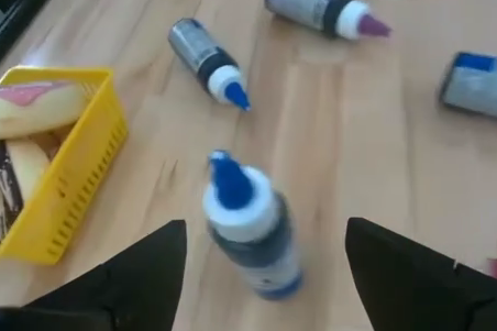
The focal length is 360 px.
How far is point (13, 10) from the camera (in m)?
0.468
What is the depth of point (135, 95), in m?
0.337
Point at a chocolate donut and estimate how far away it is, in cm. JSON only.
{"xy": [8, 163], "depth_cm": 22.5}
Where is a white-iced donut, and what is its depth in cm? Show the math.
Pixel: (14, 111)
Edges: (13, 86), (18, 136)
Apparent size = √((18 - 13)² + (136 - 86)²) = 50 px
Real size ≈ 3.1 cm
Distance = focal length · real size / apparent size = 360 · 3.1 / 50 = 22.3 cm
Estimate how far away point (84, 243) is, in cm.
25.9
